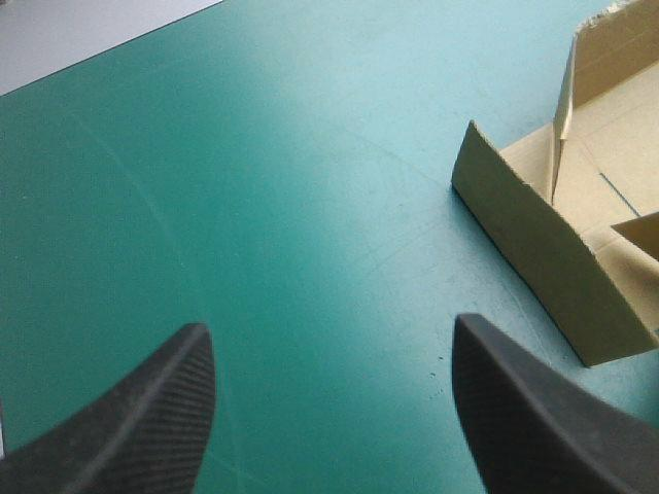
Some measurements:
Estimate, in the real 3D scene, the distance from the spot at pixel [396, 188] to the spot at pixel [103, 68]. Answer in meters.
~0.358m
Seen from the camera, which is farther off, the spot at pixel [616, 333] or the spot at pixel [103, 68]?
the spot at pixel [103, 68]
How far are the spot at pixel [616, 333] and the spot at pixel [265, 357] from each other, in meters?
~0.258m
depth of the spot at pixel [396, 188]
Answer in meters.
~0.457m
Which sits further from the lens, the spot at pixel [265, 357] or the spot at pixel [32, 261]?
the spot at pixel [32, 261]
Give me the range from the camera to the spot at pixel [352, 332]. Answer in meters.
~0.419m
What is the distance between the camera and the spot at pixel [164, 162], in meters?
~0.510m
